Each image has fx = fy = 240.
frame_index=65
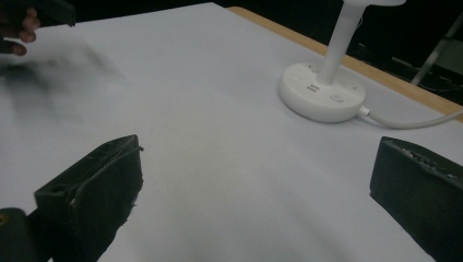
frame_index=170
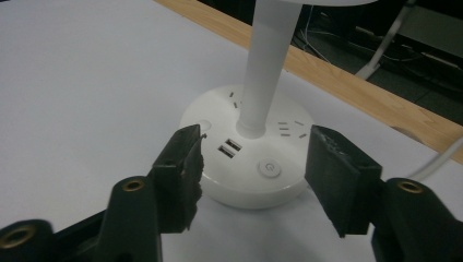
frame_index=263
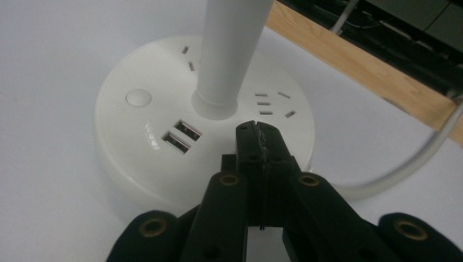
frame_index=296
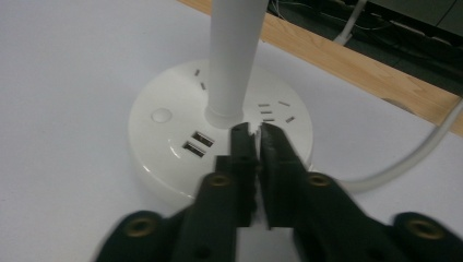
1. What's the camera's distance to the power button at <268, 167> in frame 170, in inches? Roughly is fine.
7
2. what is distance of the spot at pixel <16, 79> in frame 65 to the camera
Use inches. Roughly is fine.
13
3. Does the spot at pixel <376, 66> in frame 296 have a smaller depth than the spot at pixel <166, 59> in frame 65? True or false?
True.
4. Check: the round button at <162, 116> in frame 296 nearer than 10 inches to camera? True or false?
True.
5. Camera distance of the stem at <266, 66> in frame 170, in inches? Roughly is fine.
5
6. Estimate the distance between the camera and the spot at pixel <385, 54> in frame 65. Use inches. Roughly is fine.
74
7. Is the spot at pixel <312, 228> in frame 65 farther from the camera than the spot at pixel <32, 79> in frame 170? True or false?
False.
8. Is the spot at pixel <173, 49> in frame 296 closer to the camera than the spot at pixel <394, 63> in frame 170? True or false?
True.
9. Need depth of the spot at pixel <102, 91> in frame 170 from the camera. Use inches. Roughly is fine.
10
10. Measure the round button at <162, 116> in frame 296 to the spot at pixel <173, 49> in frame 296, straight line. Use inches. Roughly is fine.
4
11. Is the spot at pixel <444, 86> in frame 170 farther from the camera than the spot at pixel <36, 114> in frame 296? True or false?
True.
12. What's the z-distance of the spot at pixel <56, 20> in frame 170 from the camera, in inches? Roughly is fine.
13
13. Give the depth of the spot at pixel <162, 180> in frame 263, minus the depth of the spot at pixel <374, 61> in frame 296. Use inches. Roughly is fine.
-8
